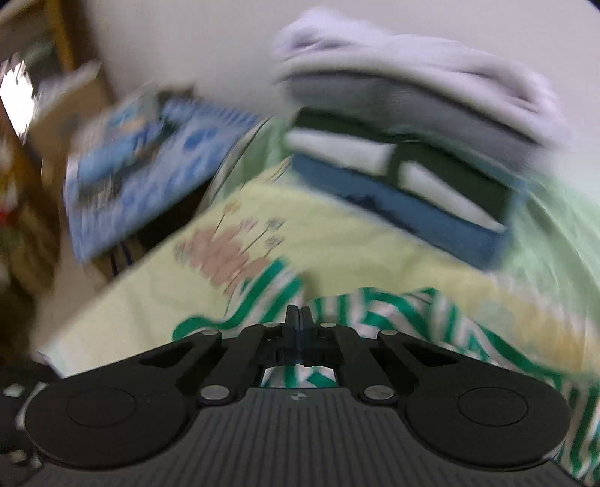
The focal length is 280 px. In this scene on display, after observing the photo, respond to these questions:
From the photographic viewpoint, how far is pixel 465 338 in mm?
143

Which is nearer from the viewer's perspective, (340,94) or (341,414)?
(341,414)

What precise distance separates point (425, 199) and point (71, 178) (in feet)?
2.411

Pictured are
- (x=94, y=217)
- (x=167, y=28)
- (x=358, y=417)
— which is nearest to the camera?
(x=358, y=417)

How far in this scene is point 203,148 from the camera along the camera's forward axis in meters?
0.460

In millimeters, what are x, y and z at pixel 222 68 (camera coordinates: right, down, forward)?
(-191, -441, 589)

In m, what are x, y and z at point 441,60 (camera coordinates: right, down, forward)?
(0.099, -0.125, 0.142)

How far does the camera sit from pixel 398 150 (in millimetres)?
199

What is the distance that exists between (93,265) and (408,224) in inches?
16.60

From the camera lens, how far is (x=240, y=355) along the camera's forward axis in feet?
0.232

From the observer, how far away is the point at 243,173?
17.78 inches

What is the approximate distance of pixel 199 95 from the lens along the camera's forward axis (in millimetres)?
724

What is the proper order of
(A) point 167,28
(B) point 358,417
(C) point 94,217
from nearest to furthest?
(B) point 358,417 < (C) point 94,217 < (A) point 167,28

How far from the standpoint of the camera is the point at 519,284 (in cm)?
19.6

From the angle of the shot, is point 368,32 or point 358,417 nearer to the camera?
point 358,417

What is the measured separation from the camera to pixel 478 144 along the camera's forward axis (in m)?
0.148

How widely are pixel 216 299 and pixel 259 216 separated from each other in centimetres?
10.6

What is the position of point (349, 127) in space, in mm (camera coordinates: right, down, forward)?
(45, -99, 224)

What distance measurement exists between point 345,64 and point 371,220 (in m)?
0.151

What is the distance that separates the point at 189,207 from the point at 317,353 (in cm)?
40.7

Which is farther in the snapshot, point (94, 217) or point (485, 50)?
point (94, 217)

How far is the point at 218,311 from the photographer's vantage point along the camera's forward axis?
0.223 m

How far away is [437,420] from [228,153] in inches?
18.43
